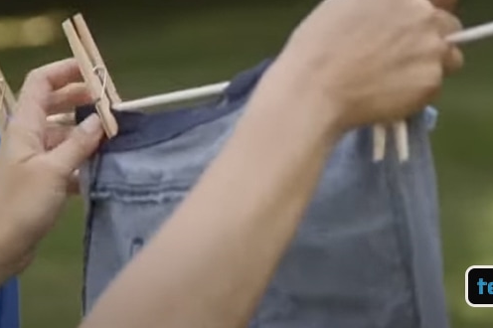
For the wooden clothespin at pixel (93, 72) and the spot at (219, 250), whose distance to the camera is larger?
[A] the wooden clothespin at pixel (93, 72)
[B] the spot at (219, 250)
A
For the spot at (65, 170) and the spot at (308, 133), whose distance to the camera is larger?
[A] the spot at (65, 170)
[B] the spot at (308, 133)
A
Along the viewing direction, how far away is the spot at (220, 110)?
[A] 1757 mm
[B] 688 mm
[C] 1100 mm
C
